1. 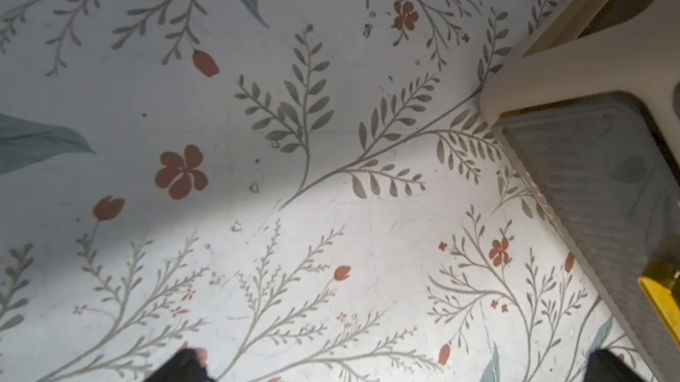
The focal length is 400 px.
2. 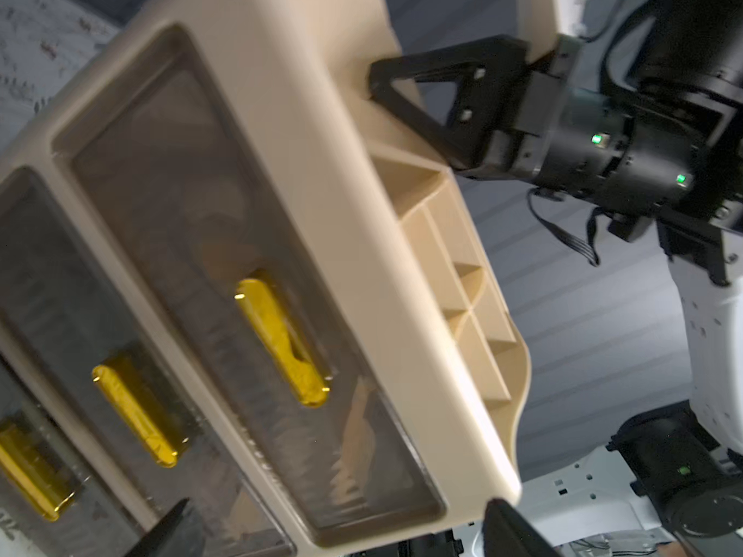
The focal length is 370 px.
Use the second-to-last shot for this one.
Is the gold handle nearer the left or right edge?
Right
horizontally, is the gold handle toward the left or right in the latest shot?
Left
